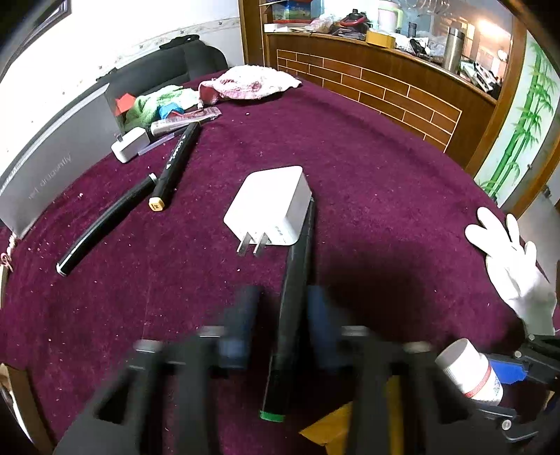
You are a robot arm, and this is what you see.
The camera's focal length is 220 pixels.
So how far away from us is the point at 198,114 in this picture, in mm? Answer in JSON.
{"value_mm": 258}
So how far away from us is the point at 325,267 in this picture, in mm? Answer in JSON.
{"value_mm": 137}
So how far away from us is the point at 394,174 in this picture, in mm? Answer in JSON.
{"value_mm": 186}
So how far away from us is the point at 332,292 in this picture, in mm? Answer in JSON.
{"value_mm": 127}
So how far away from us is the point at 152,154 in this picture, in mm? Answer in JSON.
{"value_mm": 221}
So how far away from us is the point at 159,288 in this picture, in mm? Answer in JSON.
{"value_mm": 129}
